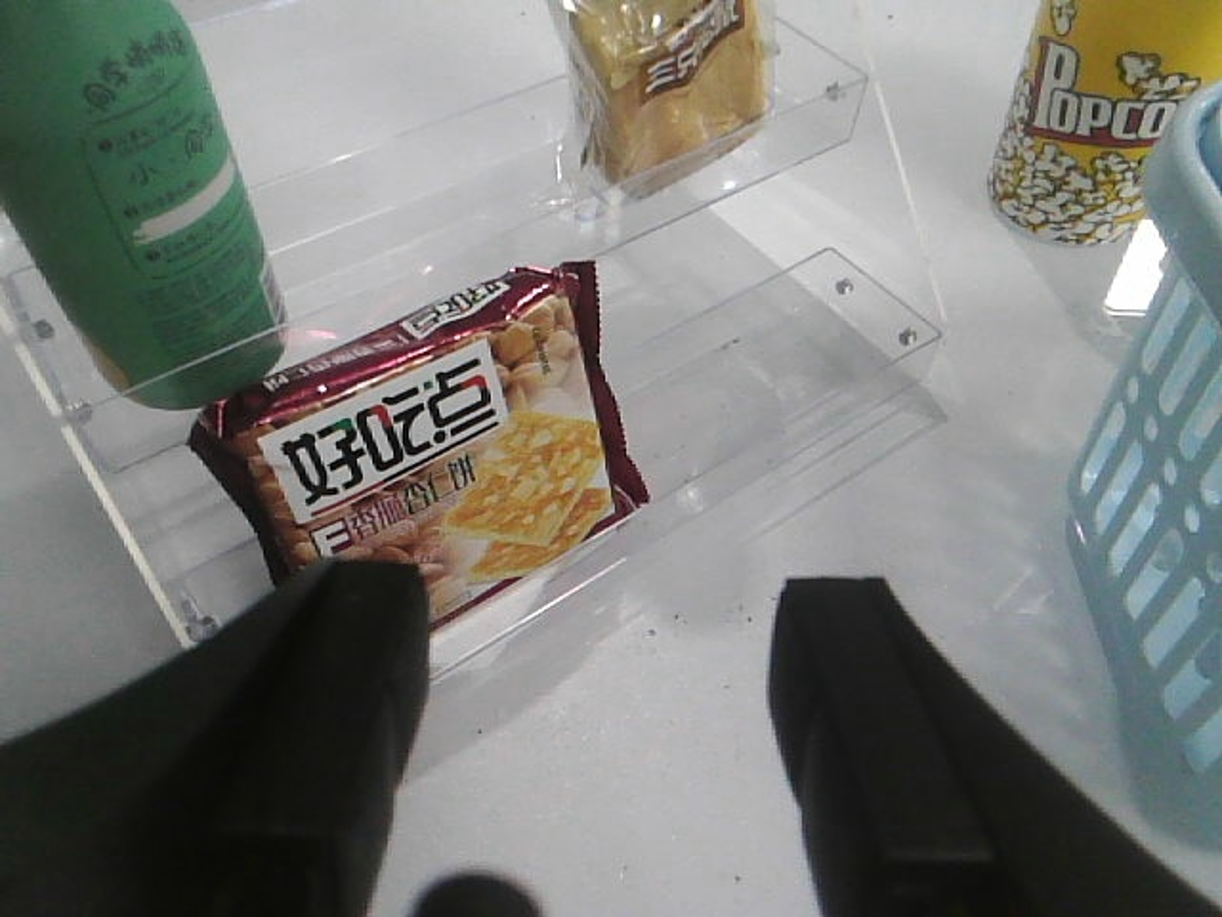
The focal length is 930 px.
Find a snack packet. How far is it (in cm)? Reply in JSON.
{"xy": [430, 470], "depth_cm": 32.4}
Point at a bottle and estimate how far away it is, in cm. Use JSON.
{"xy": [125, 191], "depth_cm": 25.9}
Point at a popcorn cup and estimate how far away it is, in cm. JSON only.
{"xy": [1089, 117], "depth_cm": 47.9}
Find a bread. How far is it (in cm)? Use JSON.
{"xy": [669, 77], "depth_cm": 35.1}
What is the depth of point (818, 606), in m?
0.105
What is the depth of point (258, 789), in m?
0.076
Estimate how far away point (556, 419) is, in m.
0.348
